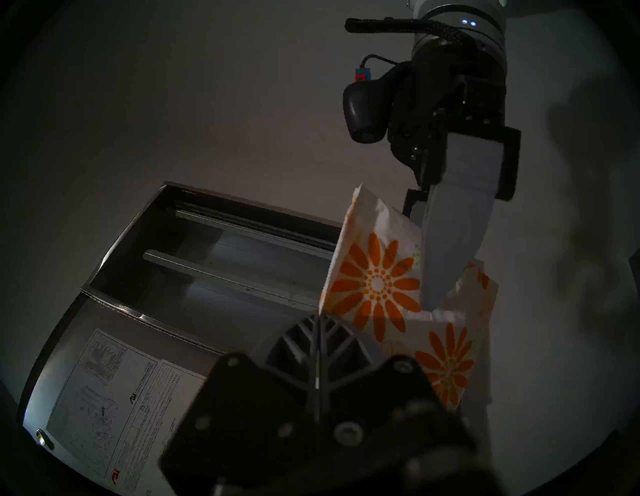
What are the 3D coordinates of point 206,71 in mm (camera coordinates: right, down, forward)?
(-306, -483, 583)

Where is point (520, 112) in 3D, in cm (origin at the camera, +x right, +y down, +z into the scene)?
(46.0, -31.3, 46.2)

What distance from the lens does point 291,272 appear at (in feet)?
1.77

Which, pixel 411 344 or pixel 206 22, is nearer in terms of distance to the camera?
pixel 411 344

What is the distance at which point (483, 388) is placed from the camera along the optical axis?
14.87 inches

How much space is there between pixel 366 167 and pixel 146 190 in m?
0.60

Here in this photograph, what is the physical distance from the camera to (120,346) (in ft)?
1.09

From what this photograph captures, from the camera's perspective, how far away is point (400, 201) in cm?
61.4

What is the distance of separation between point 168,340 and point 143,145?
709mm

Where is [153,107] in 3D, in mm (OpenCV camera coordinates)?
(-540, -460, 688)

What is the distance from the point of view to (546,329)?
43.6 centimetres

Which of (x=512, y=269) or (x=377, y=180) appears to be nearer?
(x=512, y=269)

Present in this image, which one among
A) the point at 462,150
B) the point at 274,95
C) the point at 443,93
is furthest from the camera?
the point at 274,95

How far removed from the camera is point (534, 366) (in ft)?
1.29

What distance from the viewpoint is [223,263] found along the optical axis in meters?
0.54

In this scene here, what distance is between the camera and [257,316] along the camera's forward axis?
47.8 centimetres

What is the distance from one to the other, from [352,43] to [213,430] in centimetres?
66.3

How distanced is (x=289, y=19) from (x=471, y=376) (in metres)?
0.82

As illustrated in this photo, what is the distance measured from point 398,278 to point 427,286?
2.7 centimetres

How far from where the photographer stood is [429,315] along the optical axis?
0.14 meters

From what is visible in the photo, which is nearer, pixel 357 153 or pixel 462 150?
pixel 462 150

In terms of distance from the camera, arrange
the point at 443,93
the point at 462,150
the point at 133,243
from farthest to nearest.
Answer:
the point at 133,243 → the point at 443,93 → the point at 462,150

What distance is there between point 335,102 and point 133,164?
2.045 ft
